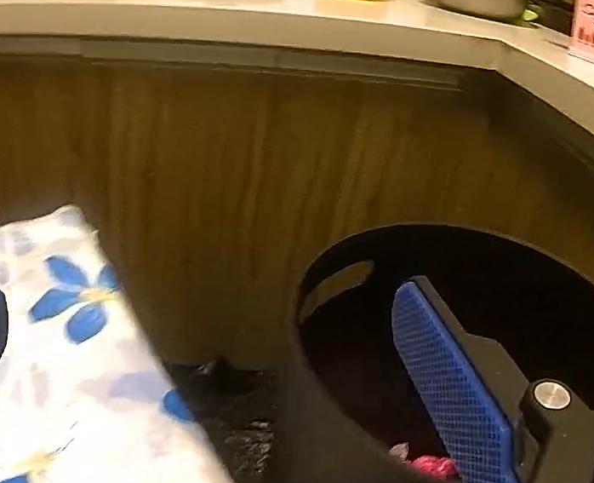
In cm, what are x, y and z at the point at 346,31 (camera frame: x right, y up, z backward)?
(7.7, 29.0, -70.0)

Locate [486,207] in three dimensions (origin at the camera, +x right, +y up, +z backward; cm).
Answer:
(31.6, 4.6, -83.6)

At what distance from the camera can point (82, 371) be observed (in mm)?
314

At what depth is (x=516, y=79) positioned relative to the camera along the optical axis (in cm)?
67.8

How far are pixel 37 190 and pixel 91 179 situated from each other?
10.2cm

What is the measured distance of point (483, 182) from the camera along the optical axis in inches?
33.22

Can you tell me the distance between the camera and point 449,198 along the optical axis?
2.894ft

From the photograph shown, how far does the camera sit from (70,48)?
68.5 centimetres

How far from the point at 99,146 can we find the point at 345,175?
1.290 feet

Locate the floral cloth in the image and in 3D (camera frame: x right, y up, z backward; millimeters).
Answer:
(67, 454), at (-119, -123, -256)

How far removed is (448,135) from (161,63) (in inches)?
18.30

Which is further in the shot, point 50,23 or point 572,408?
point 50,23

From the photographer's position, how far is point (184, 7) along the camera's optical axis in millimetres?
660

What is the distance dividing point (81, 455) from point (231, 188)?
60.9cm

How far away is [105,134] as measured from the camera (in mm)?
760

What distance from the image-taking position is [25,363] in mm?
310

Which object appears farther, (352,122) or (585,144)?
(352,122)

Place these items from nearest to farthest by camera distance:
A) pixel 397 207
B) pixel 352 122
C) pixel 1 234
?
pixel 1 234
pixel 352 122
pixel 397 207
